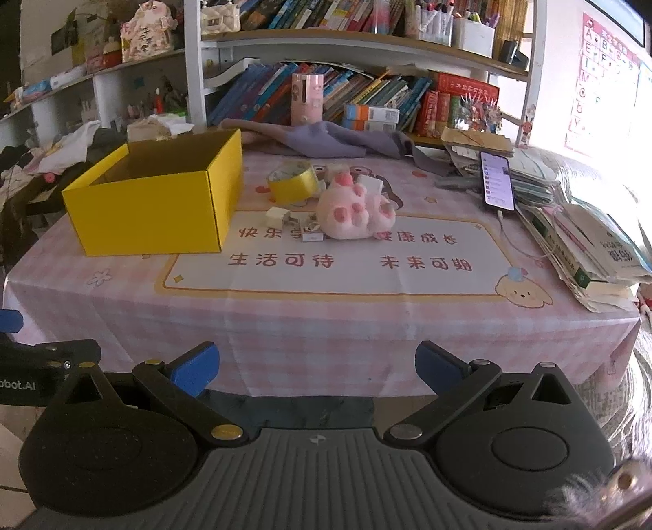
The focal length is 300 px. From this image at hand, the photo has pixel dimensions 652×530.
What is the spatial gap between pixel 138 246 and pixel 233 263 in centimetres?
14.6

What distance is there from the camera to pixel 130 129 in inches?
22.69

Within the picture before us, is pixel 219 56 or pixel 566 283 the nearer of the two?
pixel 566 283

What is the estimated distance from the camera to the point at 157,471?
0.133ft

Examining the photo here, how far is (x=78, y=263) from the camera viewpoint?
0.369m

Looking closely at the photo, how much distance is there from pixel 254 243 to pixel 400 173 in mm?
405

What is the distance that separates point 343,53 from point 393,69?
0.176m

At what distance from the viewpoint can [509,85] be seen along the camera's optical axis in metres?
0.728

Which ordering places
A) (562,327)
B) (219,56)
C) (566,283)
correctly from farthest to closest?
(219,56)
(566,283)
(562,327)

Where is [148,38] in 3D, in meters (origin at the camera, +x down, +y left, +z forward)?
(-0.632, 0.450, 0.546)

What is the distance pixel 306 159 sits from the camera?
68.1cm

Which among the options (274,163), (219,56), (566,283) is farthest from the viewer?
(219,56)

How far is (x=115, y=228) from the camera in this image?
35.3 cm

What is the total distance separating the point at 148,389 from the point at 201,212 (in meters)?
0.316

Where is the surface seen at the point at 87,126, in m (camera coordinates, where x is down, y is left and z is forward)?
(-0.430, 0.675, 0.639)

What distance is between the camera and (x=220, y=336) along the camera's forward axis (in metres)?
0.338

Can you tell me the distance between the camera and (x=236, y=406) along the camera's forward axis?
87.5 cm

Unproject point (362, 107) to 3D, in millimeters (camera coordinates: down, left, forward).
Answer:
(-428, -125, 706)

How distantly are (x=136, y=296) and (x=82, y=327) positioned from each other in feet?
0.519

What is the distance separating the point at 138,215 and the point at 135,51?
0.626 metres

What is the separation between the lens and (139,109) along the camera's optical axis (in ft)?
2.727

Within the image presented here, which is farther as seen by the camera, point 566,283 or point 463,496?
point 566,283
